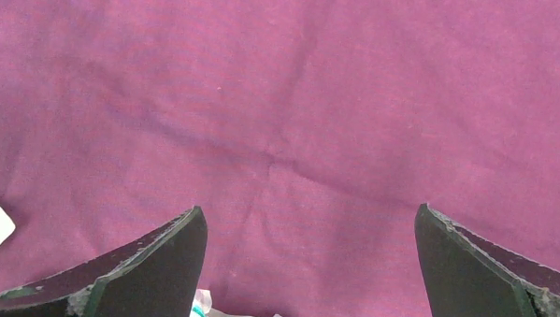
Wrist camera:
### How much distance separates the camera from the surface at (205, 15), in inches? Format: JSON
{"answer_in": 10.9}

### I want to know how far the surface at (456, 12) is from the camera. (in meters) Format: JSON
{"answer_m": 0.272}

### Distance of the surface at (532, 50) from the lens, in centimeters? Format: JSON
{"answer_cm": 26.7}

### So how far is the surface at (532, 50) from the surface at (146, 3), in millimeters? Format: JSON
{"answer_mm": 265}

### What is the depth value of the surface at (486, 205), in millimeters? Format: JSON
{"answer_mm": 258}

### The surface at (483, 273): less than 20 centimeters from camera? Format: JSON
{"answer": true}

